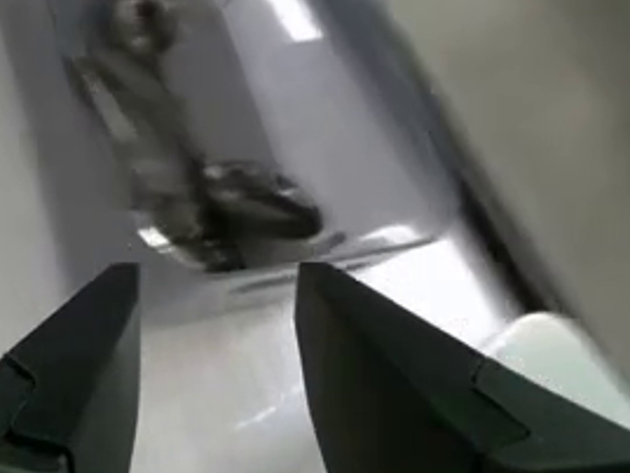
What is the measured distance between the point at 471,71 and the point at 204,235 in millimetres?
1872

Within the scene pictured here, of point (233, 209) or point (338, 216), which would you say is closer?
point (233, 209)

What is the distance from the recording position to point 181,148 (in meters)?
0.33

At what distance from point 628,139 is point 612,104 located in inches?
4.61

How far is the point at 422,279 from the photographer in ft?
1.31

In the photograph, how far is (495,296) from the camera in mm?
422

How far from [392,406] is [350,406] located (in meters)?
0.01

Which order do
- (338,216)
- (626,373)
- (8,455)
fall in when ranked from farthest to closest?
(626,373) → (338,216) → (8,455)

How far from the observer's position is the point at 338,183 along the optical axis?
0.39 metres

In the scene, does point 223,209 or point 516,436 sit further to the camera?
point 223,209

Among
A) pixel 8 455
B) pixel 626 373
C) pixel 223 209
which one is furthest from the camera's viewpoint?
pixel 626 373

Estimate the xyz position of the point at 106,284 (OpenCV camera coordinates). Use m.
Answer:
(-0.027, 0.006, 0.095)

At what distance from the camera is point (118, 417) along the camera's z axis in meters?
0.08

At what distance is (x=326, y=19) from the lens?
0.43 meters

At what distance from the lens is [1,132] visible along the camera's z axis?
11.68 inches

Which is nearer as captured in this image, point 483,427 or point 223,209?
point 483,427

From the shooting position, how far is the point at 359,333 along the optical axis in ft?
0.28

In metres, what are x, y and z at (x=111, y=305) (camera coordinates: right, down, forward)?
(-0.024, 0.008, 0.088)

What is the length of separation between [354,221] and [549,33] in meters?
2.17

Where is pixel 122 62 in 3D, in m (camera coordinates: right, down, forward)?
(-0.087, -0.079, 0.334)

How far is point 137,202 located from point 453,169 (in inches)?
7.68

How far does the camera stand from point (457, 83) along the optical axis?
2024 millimetres
